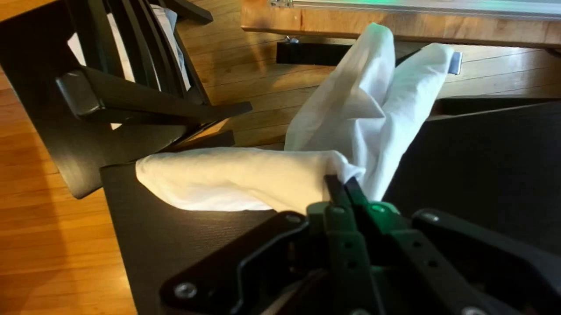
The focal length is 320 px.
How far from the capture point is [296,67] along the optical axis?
126.8 cm

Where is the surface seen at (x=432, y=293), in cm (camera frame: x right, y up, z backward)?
(3.6, -3.2, -7.7)

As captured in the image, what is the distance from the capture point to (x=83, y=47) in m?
0.310

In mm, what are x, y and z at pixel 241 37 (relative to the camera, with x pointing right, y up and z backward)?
(-162, 481, -1265)

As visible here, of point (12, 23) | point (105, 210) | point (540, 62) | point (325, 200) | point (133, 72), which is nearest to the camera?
point (325, 200)

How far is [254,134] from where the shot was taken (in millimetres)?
1349

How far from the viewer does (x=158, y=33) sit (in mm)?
641

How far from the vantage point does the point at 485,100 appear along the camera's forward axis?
1026 millimetres

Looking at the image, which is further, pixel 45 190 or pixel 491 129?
pixel 45 190

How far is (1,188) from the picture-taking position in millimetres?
1465

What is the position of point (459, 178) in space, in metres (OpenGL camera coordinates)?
(0.289, -0.031, -0.529)

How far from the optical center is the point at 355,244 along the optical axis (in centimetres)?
10.0

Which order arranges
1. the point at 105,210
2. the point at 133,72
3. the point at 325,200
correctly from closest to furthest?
the point at 325,200 → the point at 133,72 → the point at 105,210

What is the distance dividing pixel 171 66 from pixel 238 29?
0.695m

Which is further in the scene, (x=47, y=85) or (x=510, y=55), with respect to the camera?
(x=510, y=55)

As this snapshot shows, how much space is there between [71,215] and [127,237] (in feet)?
3.602

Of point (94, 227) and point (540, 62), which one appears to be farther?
point (94, 227)

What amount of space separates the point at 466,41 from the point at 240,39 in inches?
36.47

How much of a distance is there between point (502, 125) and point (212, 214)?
1.654 ft

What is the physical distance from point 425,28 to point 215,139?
0.857m

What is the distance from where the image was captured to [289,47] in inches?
44.27

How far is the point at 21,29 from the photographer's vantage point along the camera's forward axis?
2.716 ft

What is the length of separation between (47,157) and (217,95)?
2.666 feet
